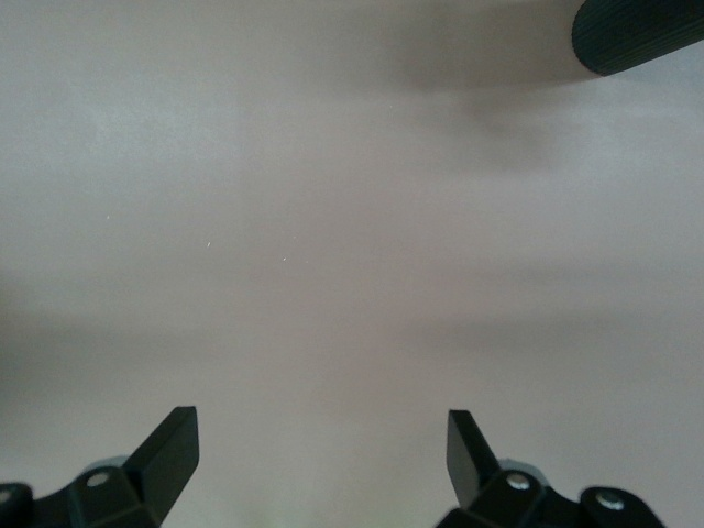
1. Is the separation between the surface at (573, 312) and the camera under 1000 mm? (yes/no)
yes
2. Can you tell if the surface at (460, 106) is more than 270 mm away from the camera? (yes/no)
yes
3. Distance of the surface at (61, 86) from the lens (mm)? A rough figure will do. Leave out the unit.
508
